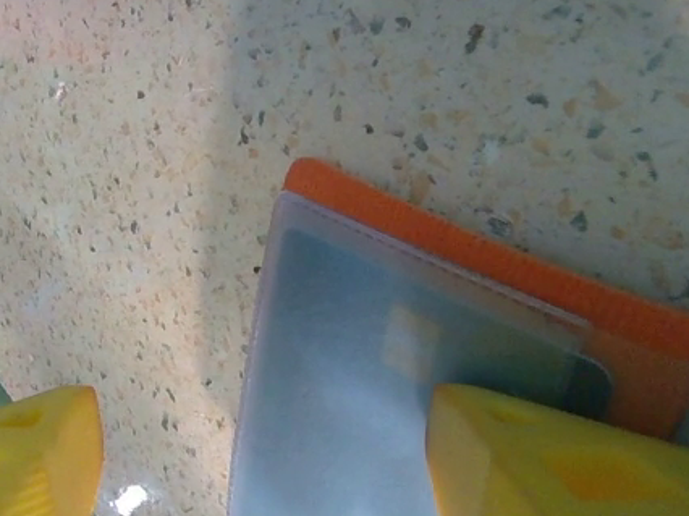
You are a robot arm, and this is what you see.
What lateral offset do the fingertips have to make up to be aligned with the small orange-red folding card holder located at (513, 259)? 3 cm right
